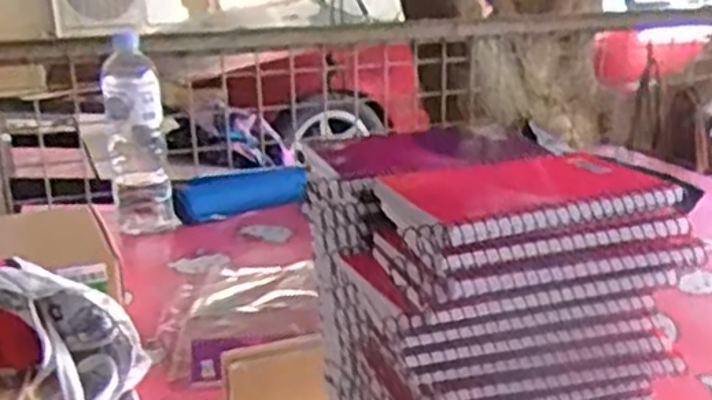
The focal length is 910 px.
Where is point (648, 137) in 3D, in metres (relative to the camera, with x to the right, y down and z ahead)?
(0.573, -0.121, 1.775)

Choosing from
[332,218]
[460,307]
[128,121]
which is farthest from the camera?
[128,121]

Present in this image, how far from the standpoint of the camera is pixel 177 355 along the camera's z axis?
0.905 meters

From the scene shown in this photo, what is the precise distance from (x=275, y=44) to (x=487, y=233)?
3.753 ft

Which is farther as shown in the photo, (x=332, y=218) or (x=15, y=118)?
(x=15, y=118)

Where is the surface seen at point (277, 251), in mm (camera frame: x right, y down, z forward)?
(-105, 70, 1227)

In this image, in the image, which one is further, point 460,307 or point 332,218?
point 332,218

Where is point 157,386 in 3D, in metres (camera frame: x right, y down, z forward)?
(-0.184, 0.173, 0.836)

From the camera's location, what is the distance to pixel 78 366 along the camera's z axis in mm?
747

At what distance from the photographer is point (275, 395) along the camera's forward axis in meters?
0.742

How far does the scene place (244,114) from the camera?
5.560 ft

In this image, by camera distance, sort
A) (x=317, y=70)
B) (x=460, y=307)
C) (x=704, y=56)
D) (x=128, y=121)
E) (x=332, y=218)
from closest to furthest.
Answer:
(x=460, y=307), (x=332, y=218), (x=128, y=121), (x=317, y=70), (x=704, y=56)

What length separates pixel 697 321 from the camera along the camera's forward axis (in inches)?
38.61

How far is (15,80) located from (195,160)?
1.158 feet

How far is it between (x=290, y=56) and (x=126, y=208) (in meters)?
0.404

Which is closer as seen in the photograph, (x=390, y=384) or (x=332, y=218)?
(x=390, y=384)

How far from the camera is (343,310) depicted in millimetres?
501

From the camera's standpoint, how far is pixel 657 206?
435 millimetres

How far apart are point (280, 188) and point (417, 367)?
0.936 m

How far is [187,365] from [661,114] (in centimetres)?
119.6

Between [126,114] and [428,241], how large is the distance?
0.894m

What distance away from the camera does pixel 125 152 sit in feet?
4.218

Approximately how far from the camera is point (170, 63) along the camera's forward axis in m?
1.499
